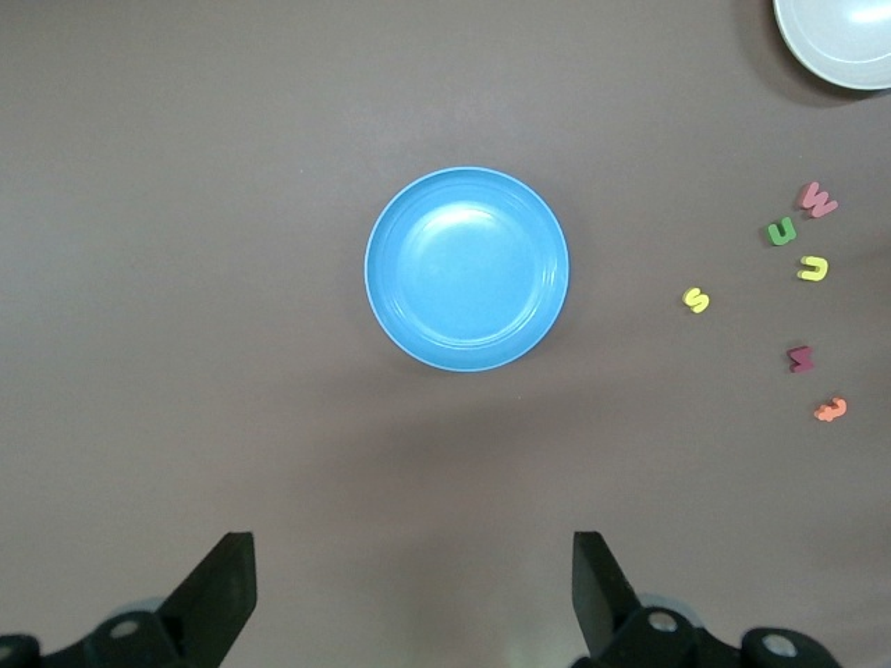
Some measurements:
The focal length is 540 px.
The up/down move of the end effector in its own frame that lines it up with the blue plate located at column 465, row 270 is 98mm up.
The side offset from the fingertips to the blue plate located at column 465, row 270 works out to 25mm to the right.
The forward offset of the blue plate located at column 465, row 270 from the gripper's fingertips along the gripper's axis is 386mm.
